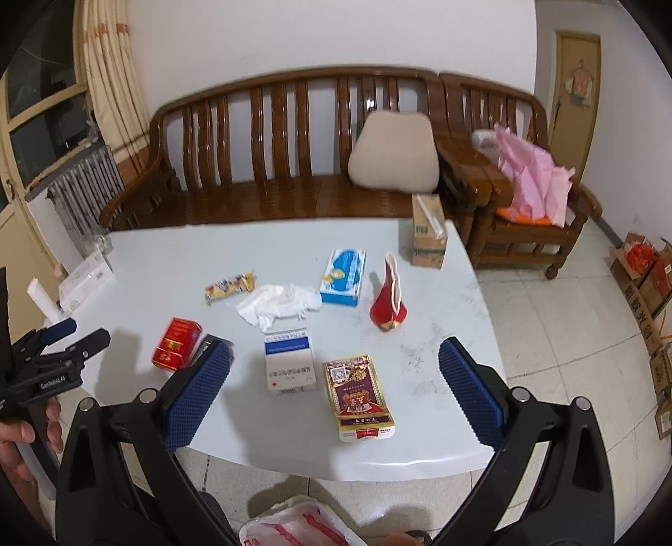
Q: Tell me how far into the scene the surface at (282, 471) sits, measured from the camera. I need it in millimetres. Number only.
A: 226
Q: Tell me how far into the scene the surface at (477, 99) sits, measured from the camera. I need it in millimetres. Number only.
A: 1003
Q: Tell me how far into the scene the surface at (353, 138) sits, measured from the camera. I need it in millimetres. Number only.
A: 1204
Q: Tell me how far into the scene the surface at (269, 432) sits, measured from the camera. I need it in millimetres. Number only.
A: 260
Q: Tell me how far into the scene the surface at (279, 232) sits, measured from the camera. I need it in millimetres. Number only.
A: 548
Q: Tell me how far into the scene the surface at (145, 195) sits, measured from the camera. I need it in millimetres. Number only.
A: 1149
